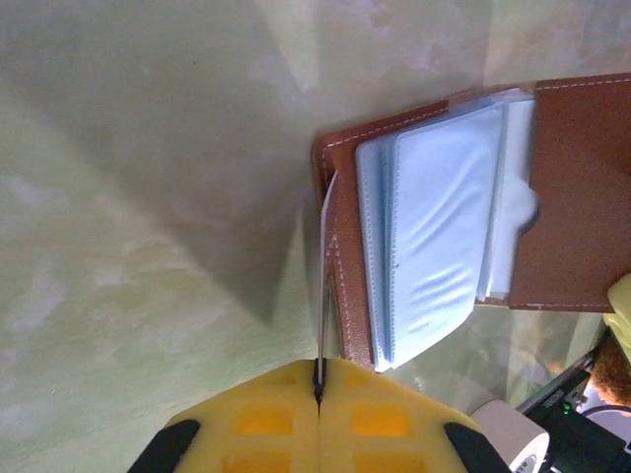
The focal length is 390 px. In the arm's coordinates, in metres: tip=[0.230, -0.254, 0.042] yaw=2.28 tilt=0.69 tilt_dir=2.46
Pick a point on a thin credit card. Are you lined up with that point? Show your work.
Thin credit card: pixel (322, 286)
Going straight down, the gripper lands at: (255, 302)
Offset right in the image ~ 0.022 m
Offset up in the image ~ 0.000 m
Image right, in the arm's axes = (cos(yaw), sin(yaw)) = (cos(2.28), sin(2.28)) = (-0.651, 0.759)
Image up, in the arm's axes = (-sin(yaw), cos(yaw)) = (-0.759, -0.651)
Move = offset right * image right + offset up * image up = 0.022 * (-0.651, 0.759) + 0.000 * (-0.759, -0.651) = (-0.014, 0.017) m
Target = tip + move = (0.230, -0.254) + (-0.014, 0.017) = (0.216, -0.237) m
Length of the move = sqrt((-0.014)**2 + 0.017**2) = 0.022 m
Lined up (within 0.02 m)? 0.022 >= 0.02, so no
